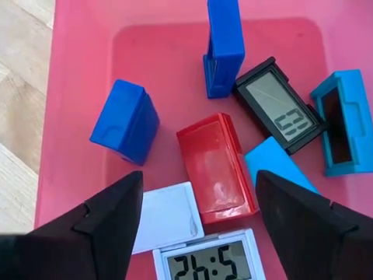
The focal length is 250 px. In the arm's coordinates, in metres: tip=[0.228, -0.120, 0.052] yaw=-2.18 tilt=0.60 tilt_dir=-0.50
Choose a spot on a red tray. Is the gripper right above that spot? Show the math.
Red tray: at (79, 116)
Spot straight below the gripper: (202, 186)
Offset right in the picture ≈ -0.091 m
Offset up in the picture ≈ 0.052 m
Picture right, in the arm's axes = (cos(yaw), sin(yaw)) = (cos(-2.18), sin(-2.18)) = (-0.572, -0.820)
Picture up, in the arm's axes = (-sin(yaw), cos(yaw)) = (0.820, -0.572)
Move = offset right × picture right + offset up × picture up = -0.091 × (-0.572, -0.820) + 0.052 × (0.820, -0.572) = (0.095, 0.045) m
New position = tip + move = (0.228, -0.120) + (0.095, 0.045) = (0.323, -0.075) m
Length of the move = √(0.095² + 0.045²) = 0.105 m
Lined up (within 0.02 m)? 0.105 ≥ 0.02, so no
